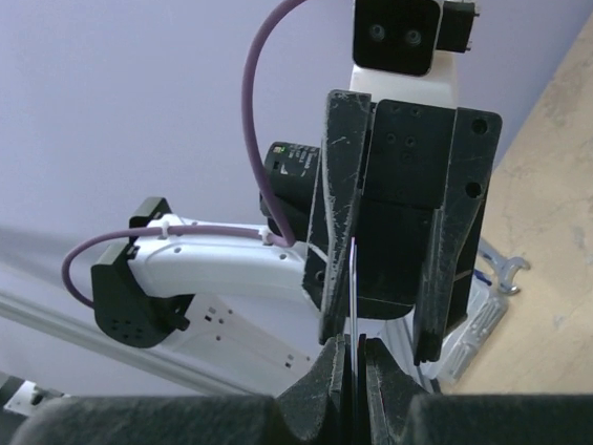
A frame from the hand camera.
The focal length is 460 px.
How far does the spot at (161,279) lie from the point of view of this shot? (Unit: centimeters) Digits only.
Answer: 41.6
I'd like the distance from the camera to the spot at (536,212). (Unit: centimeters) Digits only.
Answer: 54.0
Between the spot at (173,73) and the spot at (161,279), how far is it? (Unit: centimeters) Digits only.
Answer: 45.9
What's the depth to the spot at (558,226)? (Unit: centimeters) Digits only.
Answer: 48.5
